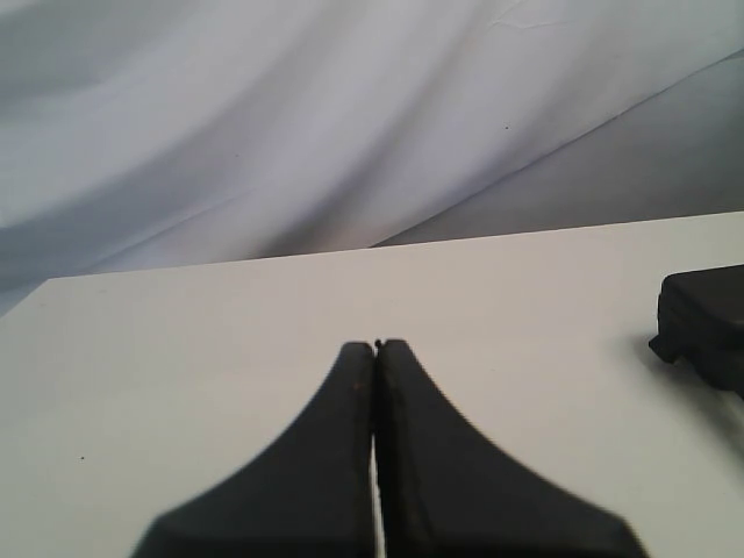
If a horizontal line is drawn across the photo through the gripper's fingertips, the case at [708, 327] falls above it.
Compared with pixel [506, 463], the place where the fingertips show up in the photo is higher.
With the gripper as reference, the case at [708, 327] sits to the right.
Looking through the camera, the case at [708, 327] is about 0.399 m away.
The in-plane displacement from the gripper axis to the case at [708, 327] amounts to 0.232 m right and 0.116 m down.
